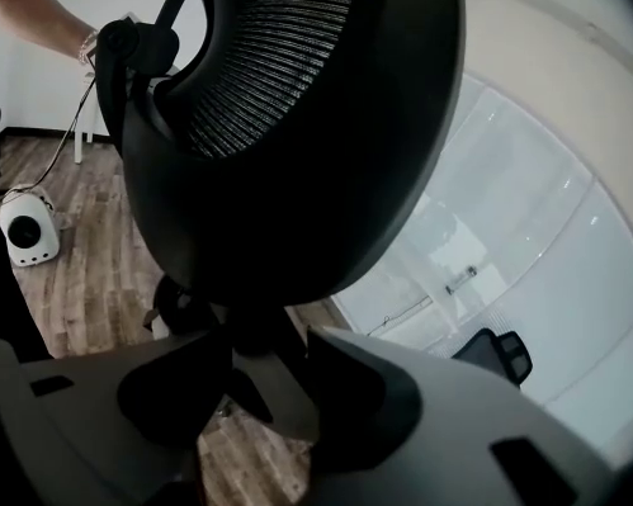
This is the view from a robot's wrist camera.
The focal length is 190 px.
(1) Camera distance of the surface at column 439, row 239?
Solution: The depth is 1.4 metres.
(2) Which is nearer to the camera, would you say: the surface at column 383, row 270 or the surface at column 127, row 258?
Solution: Closer: the surface at column 127, row 258
(3) Is the surface at column 130, row 245 less than 0.7 metres out from the lens?
Solution: No
